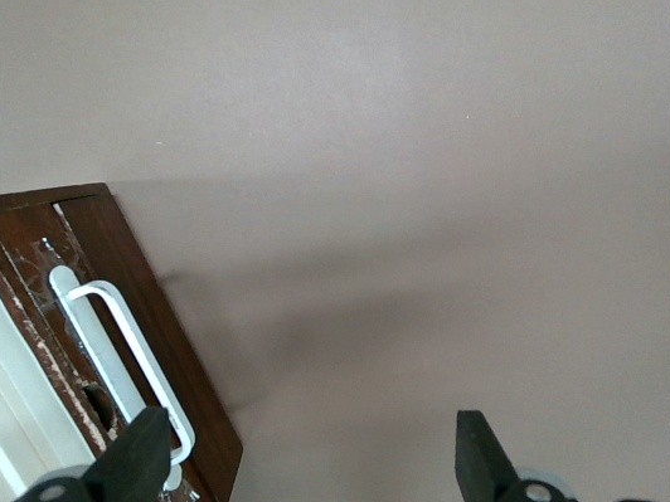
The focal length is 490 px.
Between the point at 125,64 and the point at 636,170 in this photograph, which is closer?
the point at 125,64

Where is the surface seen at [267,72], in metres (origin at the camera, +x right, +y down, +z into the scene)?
(-0.070, -0.187, 0.507)

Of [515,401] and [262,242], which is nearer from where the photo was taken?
[262,242]

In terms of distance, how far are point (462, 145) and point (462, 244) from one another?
11.3 cm

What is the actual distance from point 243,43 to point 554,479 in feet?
2.112

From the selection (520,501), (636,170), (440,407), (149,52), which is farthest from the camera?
(440,407)

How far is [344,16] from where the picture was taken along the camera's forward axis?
0.494 metres

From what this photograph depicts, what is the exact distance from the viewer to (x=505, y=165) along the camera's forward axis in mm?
535

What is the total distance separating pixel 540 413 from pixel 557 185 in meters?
0.288

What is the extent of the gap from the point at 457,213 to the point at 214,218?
27.2 cm

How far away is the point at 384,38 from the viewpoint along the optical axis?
0.500 meters

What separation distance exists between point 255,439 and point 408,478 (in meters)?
0.204

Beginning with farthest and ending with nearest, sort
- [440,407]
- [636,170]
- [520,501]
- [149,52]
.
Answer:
[440,407] > [636,170] > [149,52] > [520,501]

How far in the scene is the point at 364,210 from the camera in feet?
1.790

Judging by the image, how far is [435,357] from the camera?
593 millimetres

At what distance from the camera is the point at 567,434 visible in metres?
0.623

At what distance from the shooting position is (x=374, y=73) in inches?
20.03

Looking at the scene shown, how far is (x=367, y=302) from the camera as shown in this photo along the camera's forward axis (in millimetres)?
573

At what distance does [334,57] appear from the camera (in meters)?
0.504

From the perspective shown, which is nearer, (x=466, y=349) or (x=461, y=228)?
(x=461, y=228)

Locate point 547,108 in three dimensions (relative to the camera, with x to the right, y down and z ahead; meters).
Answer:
(0.231, -0.155, 0.520)

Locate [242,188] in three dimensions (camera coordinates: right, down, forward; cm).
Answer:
(-10.1, -6.9, 53.7)

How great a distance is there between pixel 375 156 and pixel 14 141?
0.385 meters
